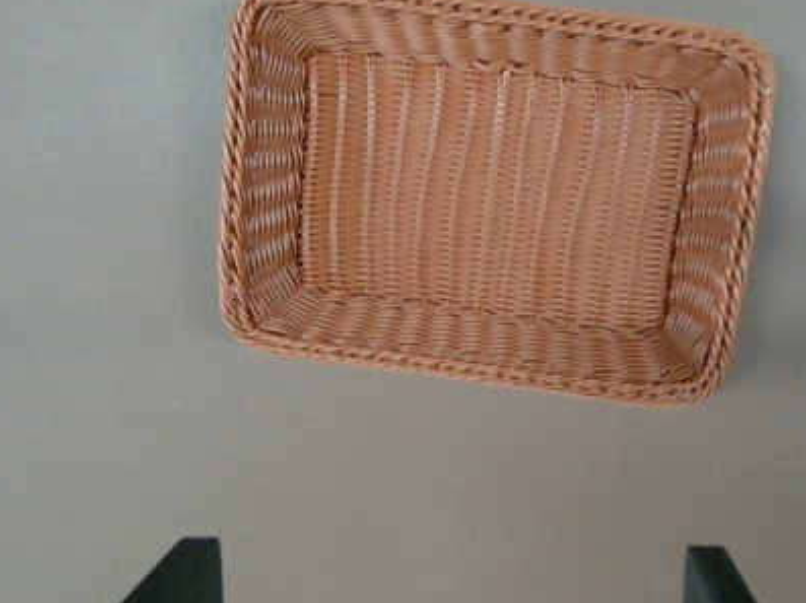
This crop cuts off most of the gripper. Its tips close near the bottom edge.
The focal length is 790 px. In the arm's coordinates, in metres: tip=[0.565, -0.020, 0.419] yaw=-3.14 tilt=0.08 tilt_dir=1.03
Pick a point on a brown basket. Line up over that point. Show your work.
Brown basket: pixel (482, 189)
Going straight down, the gripper lands at: (514, 284)
Error right in the picture ≈ -0.022 m
Error up in the picture ≈ 0.070 m
Picture right, in the arm's axes = (cos(yaw), sin(yaw)) = (cos(-3.14), sin(-3.14)) = (-1.000, -0.002)
Picture up, in the arm's axes = (-sin(yaw), cos(yaw)) = (0.002, -1.000)
Move = error right × picture right + error up × picture up = -0.022 × (-1.000, -0.002) + 0.070 × (0.002, -1.000) = (0.022, -0.070) m
New position = tip + move = (0.565, -0.020) + (0.022, -0.070) = (0.587, -0.090) m
Distance to move = √(0.022² + (-0.070)²) = 0.073 m
Lined up before moving (within 0.02 m)? 0.073 ≥ 0.02, so no
